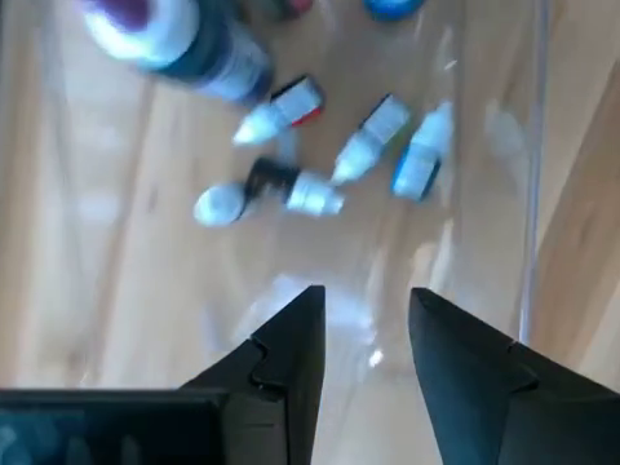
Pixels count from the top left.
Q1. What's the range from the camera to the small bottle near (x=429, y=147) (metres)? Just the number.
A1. 0.213

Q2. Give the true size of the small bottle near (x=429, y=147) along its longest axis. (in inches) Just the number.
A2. 2.1

